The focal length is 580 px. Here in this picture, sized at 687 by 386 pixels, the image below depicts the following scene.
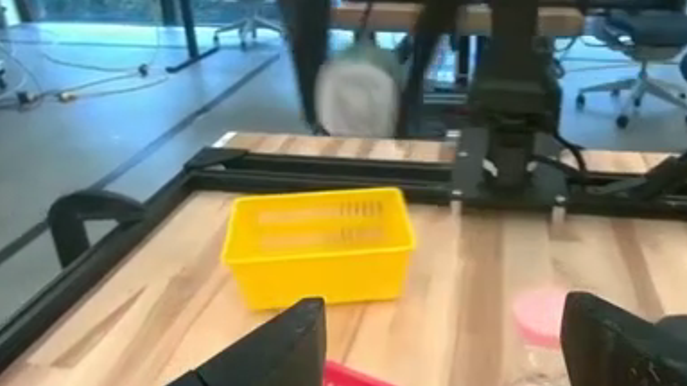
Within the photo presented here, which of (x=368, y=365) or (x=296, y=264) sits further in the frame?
(x=296, y=264)

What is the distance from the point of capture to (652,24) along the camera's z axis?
110.64 inches

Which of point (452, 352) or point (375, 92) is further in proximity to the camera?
point (452, 352)

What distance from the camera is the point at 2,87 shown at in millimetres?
4098

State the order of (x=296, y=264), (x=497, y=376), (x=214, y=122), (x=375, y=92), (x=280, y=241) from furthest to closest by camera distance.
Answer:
(x=214, y=122), (x=280, y=241), (x=296, y=264), (x=497, y=376), (x=375, y=92)

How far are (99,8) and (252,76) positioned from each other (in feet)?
5.88

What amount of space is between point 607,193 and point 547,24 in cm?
122.5

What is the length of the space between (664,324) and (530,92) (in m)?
0.30

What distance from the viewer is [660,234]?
55.0 cm

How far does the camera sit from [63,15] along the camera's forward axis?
205.16 inches

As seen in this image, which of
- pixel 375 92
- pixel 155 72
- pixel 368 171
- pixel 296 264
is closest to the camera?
pixel 375 92

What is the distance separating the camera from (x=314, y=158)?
724 mm

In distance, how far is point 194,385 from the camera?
71mm

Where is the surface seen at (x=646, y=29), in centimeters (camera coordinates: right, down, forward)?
(152.4, -82.3, 281.8)

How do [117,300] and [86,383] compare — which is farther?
[117,300]

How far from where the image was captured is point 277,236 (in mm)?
560

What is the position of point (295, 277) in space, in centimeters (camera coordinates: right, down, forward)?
(-3.7, 6.7, 46.3)

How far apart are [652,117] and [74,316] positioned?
3.16 meters

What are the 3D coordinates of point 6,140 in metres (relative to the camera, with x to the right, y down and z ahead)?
(-1.830, -0.279, 3.356)

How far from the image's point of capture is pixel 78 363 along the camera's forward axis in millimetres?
444

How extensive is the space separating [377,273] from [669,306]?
0.24 m

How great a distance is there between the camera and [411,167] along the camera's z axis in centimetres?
68.8

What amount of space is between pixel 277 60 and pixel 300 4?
4495 mm
